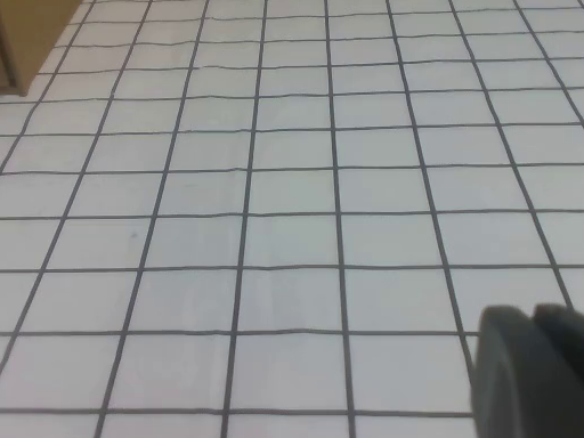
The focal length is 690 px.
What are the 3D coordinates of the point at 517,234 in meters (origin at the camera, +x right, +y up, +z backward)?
(0.106, -0.007, -0.331)

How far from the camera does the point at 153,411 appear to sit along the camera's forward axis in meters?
0.26

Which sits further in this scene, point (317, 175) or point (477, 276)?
point (317, 175)

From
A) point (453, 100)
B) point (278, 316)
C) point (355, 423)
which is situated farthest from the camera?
point (453, 100)

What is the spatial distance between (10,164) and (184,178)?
10.4 centimetres

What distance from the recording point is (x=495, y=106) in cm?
41.9

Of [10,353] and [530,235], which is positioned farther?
[530,235]

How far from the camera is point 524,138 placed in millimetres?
392

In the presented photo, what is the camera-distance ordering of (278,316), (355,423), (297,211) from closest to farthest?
(355,423), (278,316), (297,211)

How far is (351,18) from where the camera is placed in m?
0.52

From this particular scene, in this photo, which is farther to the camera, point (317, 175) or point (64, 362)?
point (317, 175)

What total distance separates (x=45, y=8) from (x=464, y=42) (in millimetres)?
295

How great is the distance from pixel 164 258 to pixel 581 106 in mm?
261

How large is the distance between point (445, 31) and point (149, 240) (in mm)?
281

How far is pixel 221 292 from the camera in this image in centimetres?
30.8

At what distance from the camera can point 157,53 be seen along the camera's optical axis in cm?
49.3

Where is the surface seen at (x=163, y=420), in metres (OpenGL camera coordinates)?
(-0.048, -0.076, -0.258)

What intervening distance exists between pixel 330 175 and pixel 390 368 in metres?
0.13

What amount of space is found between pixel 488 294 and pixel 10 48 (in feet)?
1.05

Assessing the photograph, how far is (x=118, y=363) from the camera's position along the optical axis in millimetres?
280

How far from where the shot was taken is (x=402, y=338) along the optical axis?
0.934 feet

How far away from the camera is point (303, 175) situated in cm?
37.4

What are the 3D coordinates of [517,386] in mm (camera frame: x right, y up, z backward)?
(28, -21, -89)
